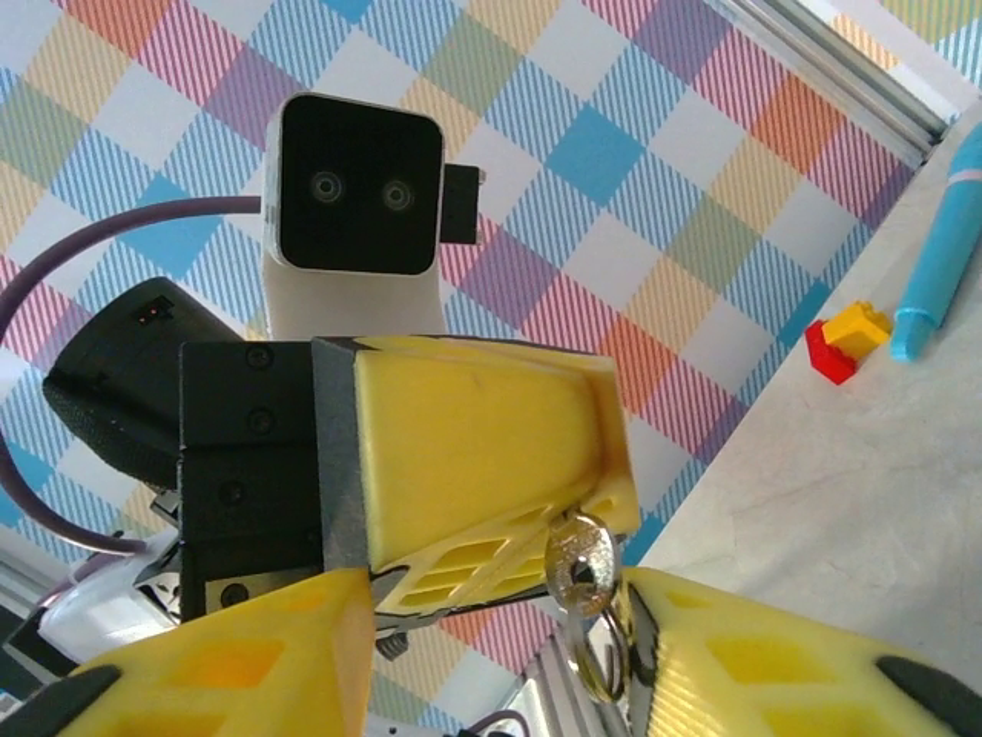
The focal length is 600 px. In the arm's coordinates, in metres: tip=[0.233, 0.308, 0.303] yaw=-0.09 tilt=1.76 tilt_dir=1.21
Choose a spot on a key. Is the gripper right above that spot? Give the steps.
Key: pixel (579, 562)
Where the gripper would land: (493, 598)
Error right in the picture ≈ 0.015 m
Error up in the picture ≈ -0.008 m (measured parallel to the ground, though from here the point appears above the landing spot)
Picture right, in the arm's axes = (cos(yaw), sin(yaw)) = (cos(-0.09), sin(-0.09)) = (0.996, -0.090)
Picture up, in the arm's axes = (-sin(yaw), cos(yaw)) = (0.090, 0.996)
Move = error right * picture right + error up * picture up = 0.015 * (0.996, -0.090) + (-0.008) * (0.090, 0.996) = (0.014, -0.009) m
Goal = tip + move = (0.233, 0.308) + (0.014, -0.009) = (0.247, 0.299) m
Length of the move = sqrt(0.014^2 + (-0.009)^2) = 0.017 m
Lined up (within 0.02 m)? 0.017 < 0.02, so yes
